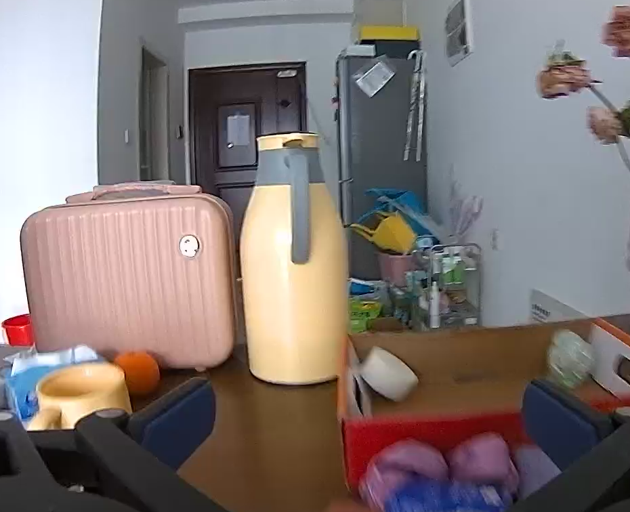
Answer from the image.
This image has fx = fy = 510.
### distance from camera to point column 501, row 111?
Approximately 1.846 metres.

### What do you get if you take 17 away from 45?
Taking 17 away from 45 leaves 28.

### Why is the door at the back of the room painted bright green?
It isn't green; it's dark brown.

### From the camera's point of view, is point column 598, row 85 or the open cardboard box near column 469, row 358 farther away?
Point column 598, row 85.

### In this picture, how far from the camera is the spot near column 388, row 373?
Approximately 0.531 metres.

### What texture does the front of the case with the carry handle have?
It has raised vertical ridges running down it.

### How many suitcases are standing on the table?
There is one suitcase on the table.

